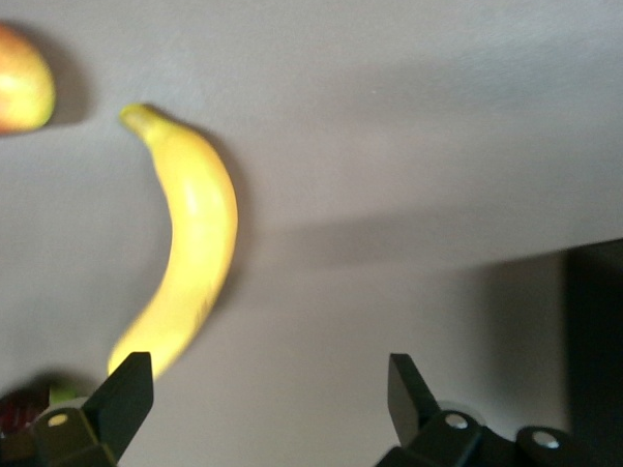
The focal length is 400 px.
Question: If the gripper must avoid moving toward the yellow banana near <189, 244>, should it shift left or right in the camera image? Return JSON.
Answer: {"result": "right"}

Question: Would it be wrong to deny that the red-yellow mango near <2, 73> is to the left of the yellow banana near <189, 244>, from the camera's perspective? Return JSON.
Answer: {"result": "yes"}

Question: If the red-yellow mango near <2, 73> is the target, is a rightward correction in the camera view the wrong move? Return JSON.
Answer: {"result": "yes"}

